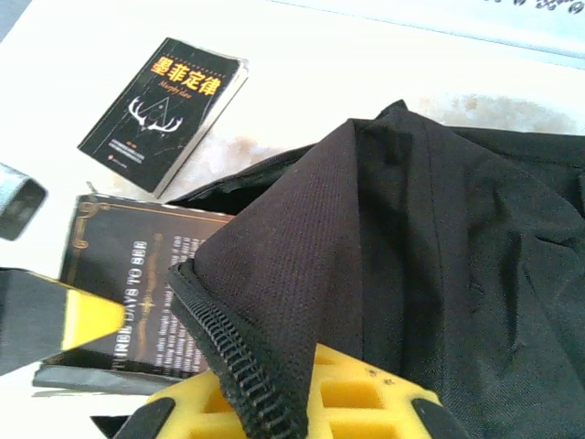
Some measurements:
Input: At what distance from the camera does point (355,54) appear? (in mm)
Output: I'd estimate 482 millimetres.
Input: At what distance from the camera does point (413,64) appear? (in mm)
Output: I'd estimate 464 millimetres.
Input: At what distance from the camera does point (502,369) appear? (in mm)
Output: I'd estimate 279 millimetres.
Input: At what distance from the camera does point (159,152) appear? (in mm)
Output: I'd estimate 457 millimetres.
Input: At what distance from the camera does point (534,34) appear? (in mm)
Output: I'd estimate 448 millimetres.
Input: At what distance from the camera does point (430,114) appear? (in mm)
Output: I'd estimate 438 millimetres.
